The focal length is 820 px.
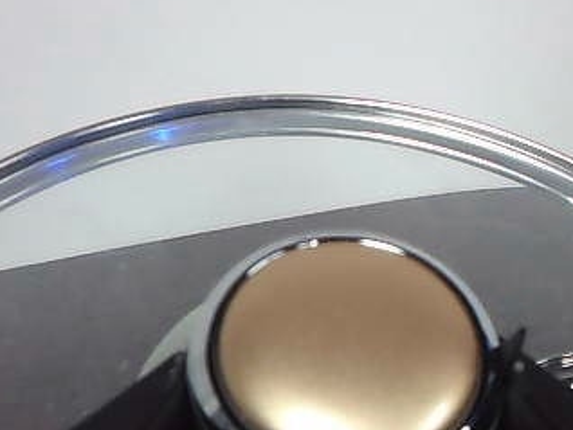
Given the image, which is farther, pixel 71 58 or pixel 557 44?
pixel 557 44

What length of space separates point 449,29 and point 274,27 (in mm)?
177

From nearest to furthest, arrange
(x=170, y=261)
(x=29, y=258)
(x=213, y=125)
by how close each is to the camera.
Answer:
(x=213, y=125) → (x=170, y=261) → (x=29, y=258)

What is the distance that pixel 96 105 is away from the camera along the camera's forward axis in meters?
0.779

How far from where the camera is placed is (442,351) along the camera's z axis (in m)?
0.107

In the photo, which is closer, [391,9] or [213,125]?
[213,125]

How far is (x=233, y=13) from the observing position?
75.9 centimetres

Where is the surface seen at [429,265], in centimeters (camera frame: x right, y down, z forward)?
(2.1, 0.7, 11.7)

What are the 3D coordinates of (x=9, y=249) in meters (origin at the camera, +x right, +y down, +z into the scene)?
(-0.251, 0.031, 0.768)

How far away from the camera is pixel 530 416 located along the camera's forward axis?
102mm

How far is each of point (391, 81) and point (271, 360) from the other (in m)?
0.750

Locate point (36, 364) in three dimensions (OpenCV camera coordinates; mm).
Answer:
(-190, 115, 646)

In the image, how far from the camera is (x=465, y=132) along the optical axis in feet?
0.703

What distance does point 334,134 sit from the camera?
0.722 ft

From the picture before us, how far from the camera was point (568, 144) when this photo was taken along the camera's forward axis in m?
0.906

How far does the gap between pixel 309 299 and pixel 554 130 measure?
2.755 feet

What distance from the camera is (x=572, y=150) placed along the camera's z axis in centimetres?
90.9

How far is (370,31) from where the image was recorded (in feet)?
2.604

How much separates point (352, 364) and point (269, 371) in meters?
0.011

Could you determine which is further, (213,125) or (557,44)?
(557,44)

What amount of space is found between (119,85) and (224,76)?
9.7cm

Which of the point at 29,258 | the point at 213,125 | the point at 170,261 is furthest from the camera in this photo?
the point at 29,258

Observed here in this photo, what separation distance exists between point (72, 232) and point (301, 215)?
0.215 meters
